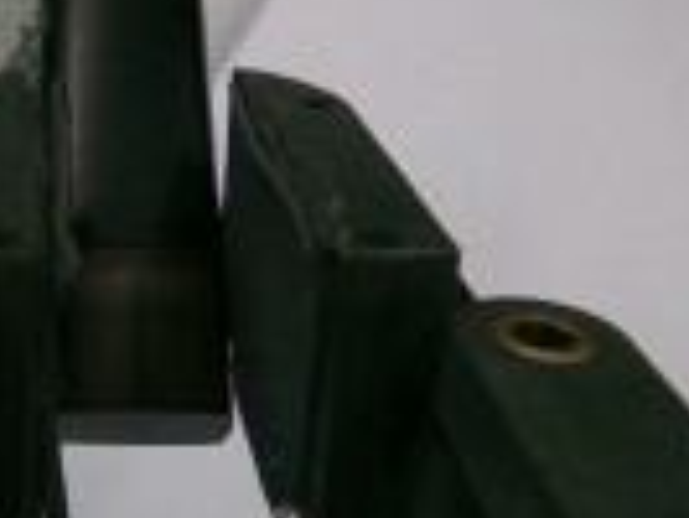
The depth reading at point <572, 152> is 24.3 cm.
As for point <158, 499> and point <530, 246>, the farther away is point <530, 246>.
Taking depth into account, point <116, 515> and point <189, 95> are 10.4 cm apart.
